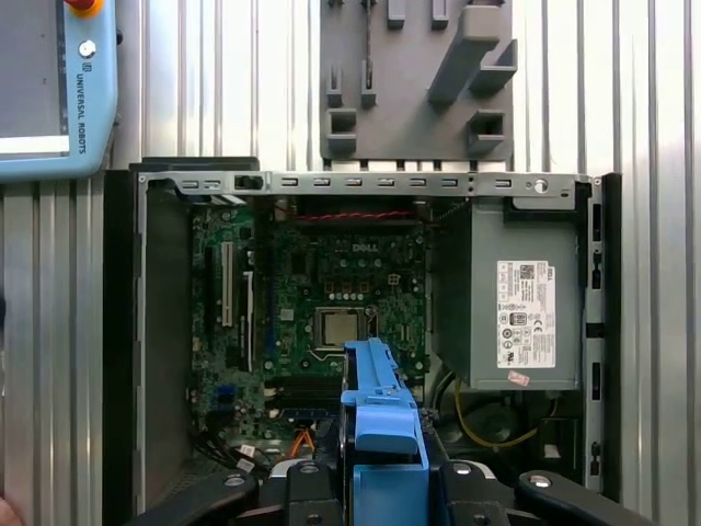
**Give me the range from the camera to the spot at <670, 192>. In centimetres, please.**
47.1 cm

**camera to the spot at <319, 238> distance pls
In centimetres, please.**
45.1 cm

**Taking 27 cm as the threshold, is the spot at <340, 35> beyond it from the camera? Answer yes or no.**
yes

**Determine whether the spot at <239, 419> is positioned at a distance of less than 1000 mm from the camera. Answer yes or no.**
yes

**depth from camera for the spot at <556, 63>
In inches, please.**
18.6 in

